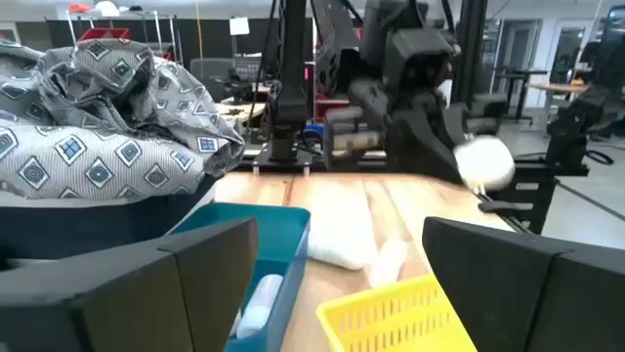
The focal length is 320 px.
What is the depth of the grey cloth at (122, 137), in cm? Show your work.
True size ≈ 13.9 cm
Edges: (122, 39), (122, 197)
Size in pixels = 197 - 39 = 158 px
Depth = focal length · true size / size in pixels = 320 · 13.9 / 158 = 28.2 cm
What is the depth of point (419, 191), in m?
0.58
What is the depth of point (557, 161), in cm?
67.7
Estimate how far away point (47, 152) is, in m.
0.23
